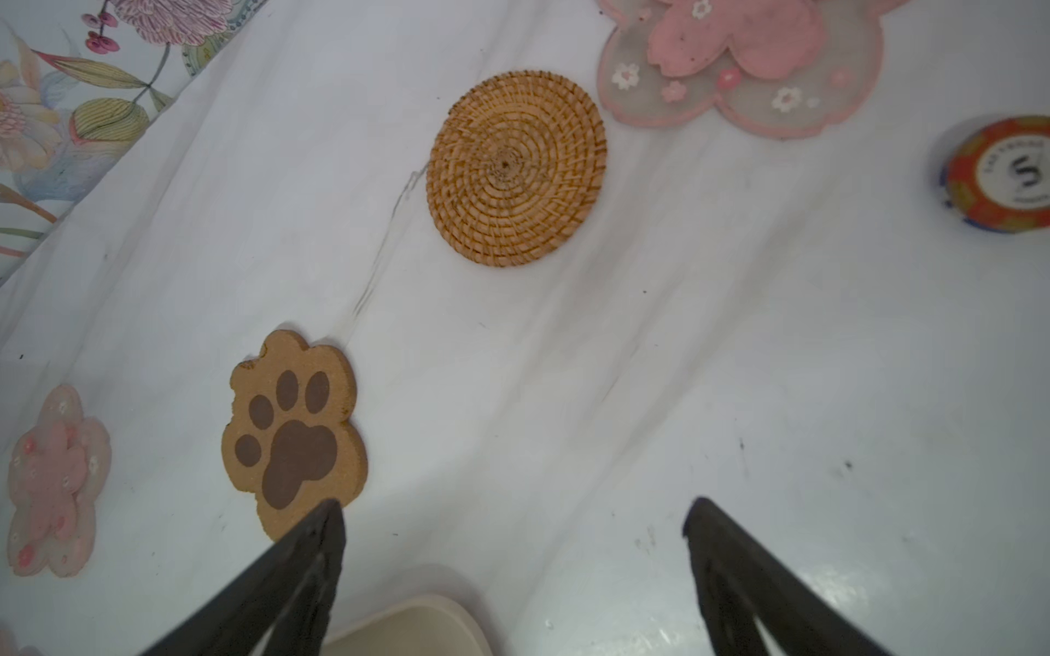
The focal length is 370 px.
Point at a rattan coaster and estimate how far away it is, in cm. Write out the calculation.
Location: (515, 171)
Opposite edges: (492, 265), (540, 72)
Apparent size = sqrt((540 - 492)^2 + (265 - 72)^2) = 199 px
Physical size ≈ 10.5 cm
Depth = focal length * physical size / apparent size = 370 * 10.5 / 199 = 19.5 cm
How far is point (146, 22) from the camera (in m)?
0.319
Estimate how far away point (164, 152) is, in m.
0.330
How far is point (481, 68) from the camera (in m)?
0.226
